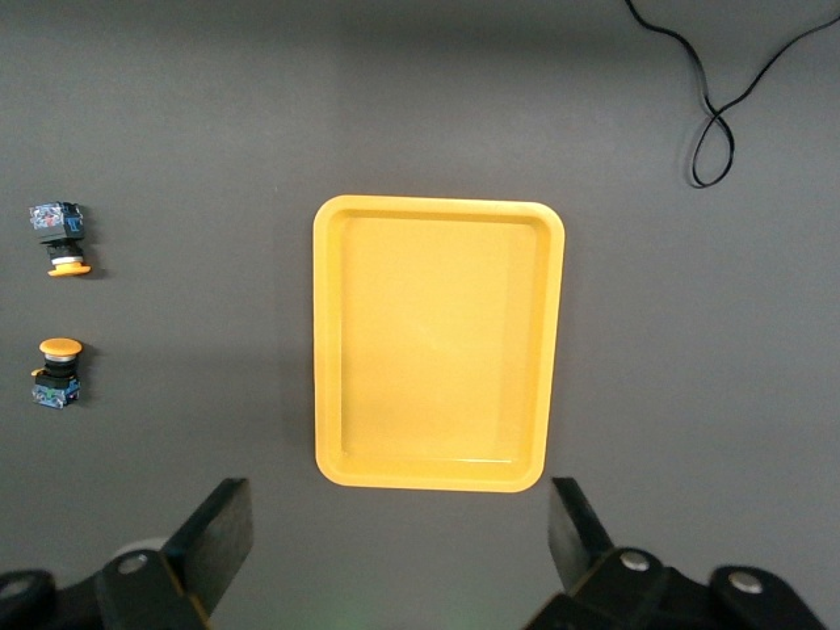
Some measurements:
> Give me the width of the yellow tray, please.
26.2 centimetres
